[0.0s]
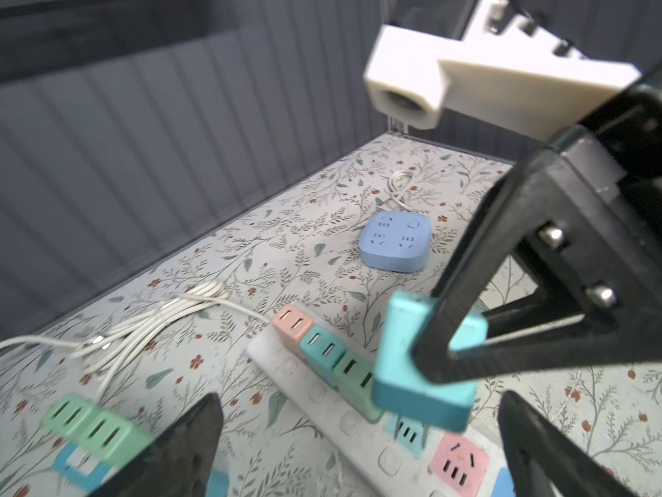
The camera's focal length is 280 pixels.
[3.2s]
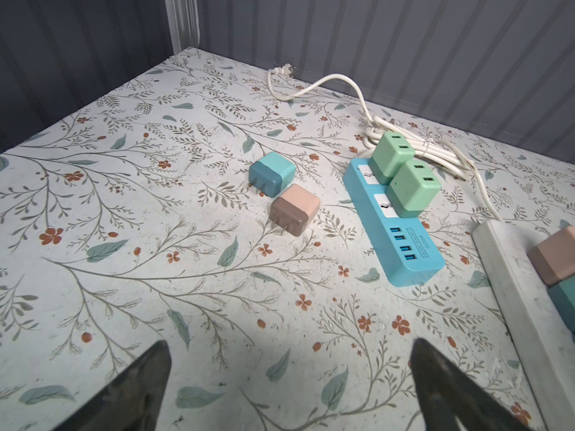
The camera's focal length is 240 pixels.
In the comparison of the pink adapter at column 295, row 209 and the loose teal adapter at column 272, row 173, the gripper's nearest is the pink adapter.
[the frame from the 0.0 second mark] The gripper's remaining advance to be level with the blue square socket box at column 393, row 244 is 29 cm.
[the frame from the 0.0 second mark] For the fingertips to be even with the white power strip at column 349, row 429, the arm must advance 9 cm.
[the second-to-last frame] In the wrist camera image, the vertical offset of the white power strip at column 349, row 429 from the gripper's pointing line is 15 cm down.
